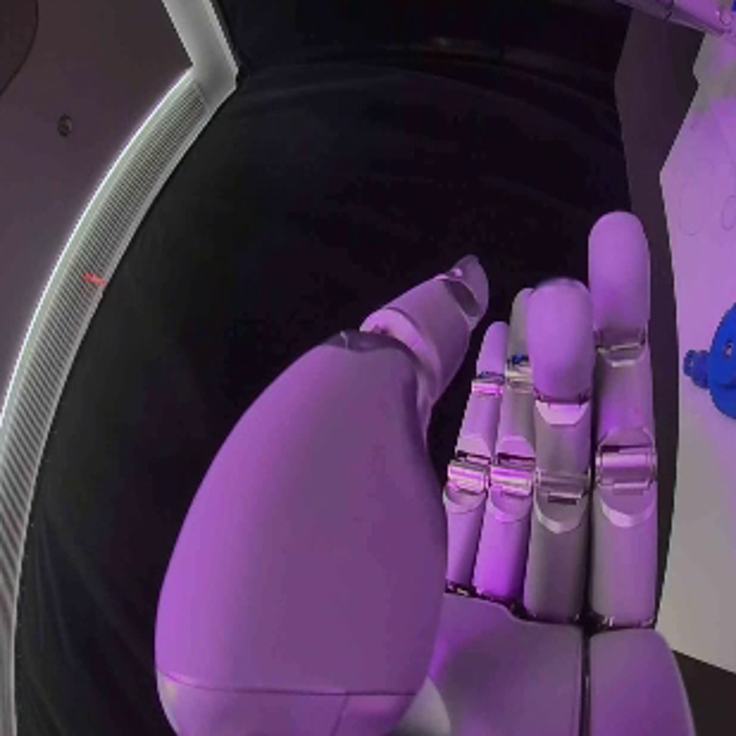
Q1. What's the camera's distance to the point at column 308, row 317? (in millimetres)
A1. roughly 780 mm

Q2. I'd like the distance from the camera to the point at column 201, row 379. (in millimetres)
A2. roughly 803 mm

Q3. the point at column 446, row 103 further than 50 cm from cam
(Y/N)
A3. Y

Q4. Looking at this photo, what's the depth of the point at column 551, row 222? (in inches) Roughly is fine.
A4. roughly 28 in

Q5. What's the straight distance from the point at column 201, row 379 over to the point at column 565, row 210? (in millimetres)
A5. roughly 1013 mm

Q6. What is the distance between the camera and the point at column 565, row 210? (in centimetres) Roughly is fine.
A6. roughly 71 cm

